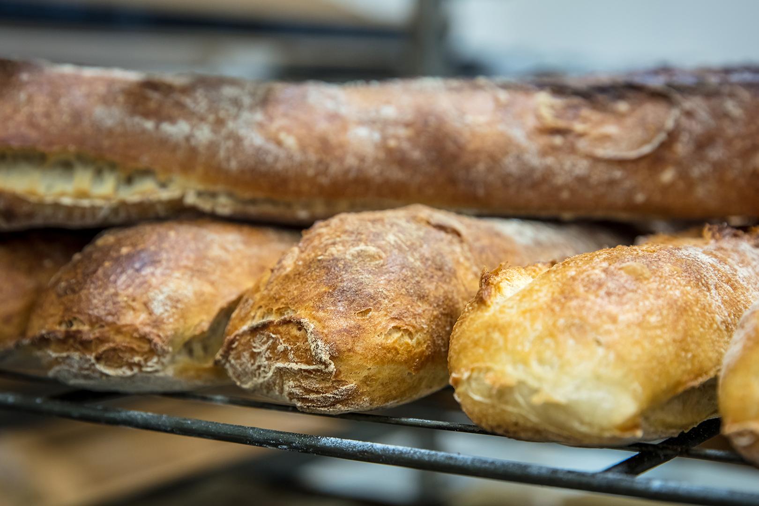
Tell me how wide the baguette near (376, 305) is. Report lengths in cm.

roughly 6.3 cm

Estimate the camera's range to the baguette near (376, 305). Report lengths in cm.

roughly 32.5 cm

